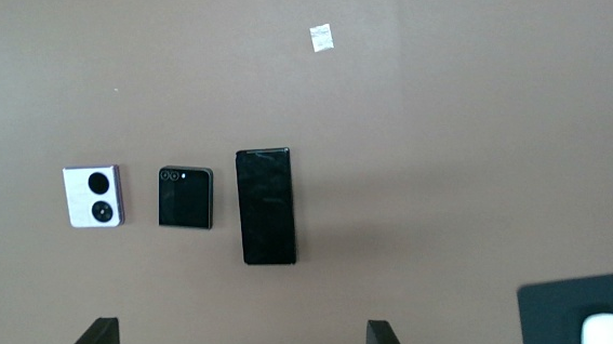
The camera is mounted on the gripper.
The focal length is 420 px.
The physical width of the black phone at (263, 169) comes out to 71 mm.
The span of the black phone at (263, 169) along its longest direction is 154 mm.
